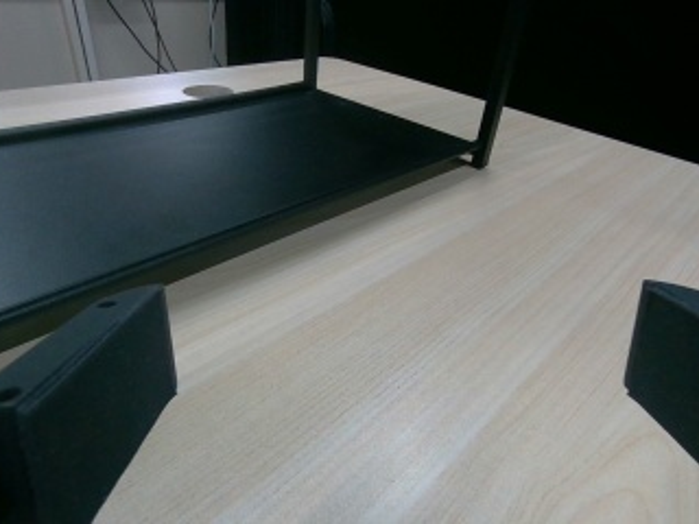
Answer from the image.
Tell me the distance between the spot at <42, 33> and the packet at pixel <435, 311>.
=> No packet in this image.
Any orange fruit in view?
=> No.
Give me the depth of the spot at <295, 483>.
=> 14.5 centimeters.
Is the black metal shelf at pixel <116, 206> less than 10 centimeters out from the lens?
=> No.
